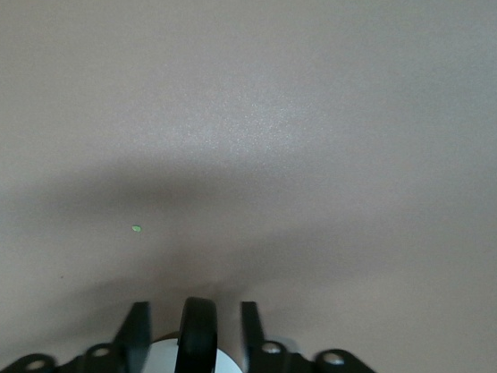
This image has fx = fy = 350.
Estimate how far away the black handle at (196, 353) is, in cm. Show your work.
Actual span ~ 1.7 cm
Opposite edges: (178, 351), (216, 356)
Span in pixels = sqrt((216 - 178)**2 + (356 - 351)**2) = 38 px
Distance = focal length * actual span / span in pixels = 350 * 1.7 / 38 = 15.7 cm
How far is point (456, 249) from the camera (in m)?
0.212
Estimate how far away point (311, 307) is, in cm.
21.3
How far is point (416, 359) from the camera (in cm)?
21.7
